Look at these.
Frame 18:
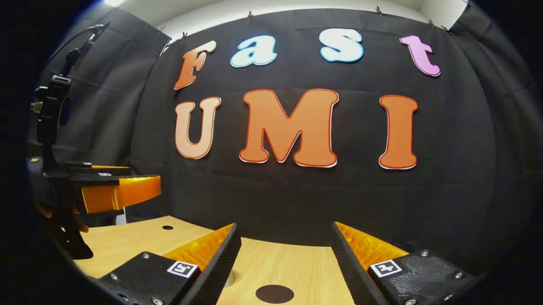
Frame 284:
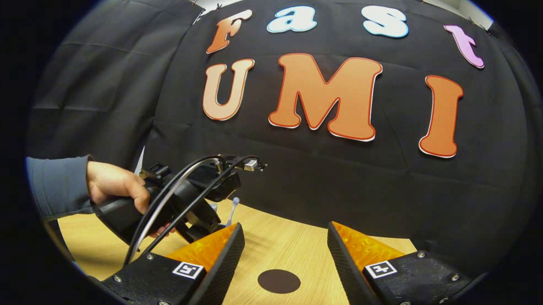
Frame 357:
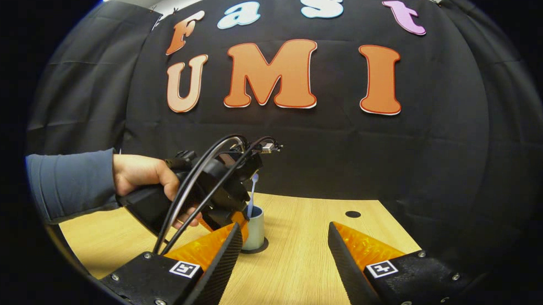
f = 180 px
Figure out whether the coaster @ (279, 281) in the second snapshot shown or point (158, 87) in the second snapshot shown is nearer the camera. the coaster @ (279, 281) in the second snapshot shown
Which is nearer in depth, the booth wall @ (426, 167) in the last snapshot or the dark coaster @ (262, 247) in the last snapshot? the dark coaster
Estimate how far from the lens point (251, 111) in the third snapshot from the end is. approximately 603 millimeters
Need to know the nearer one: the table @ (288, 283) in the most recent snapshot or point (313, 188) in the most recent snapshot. the table @ (288, 283) in the most recent snapshot
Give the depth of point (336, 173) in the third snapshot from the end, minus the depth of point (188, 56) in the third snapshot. -121 millimeters
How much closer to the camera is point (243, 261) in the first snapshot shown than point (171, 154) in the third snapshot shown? 346 millimeters
